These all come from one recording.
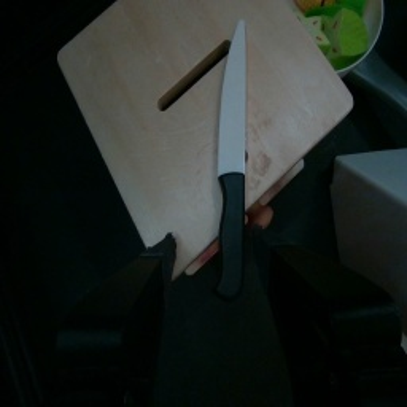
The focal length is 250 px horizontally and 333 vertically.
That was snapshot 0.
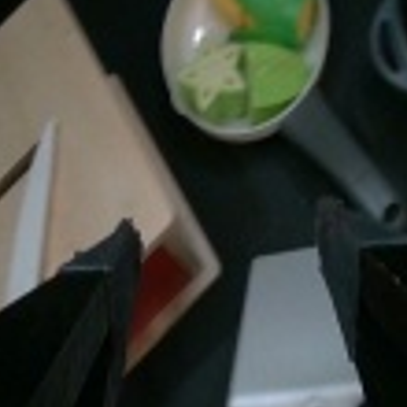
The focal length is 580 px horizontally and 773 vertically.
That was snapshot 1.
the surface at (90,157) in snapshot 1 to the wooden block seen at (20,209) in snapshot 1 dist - 4.5 centimetres.
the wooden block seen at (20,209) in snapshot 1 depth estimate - 32.7 centimetres.
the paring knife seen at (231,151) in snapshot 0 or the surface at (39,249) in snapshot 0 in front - The paring knife seen at (231,151) in snapshot 0.
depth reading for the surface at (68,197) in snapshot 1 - 32.2 centimetres.
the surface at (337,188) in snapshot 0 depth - 24.7 centimetres.
